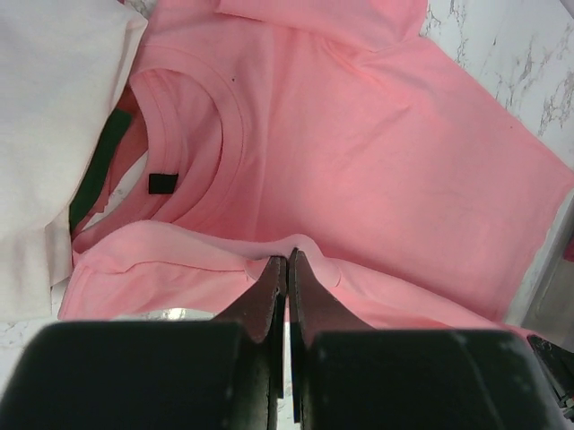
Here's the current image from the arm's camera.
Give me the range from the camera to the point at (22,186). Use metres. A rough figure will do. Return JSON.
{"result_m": 0.18}
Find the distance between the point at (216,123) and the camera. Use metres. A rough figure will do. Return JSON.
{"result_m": 0.27}
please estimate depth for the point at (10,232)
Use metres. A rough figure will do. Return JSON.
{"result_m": 0.19}
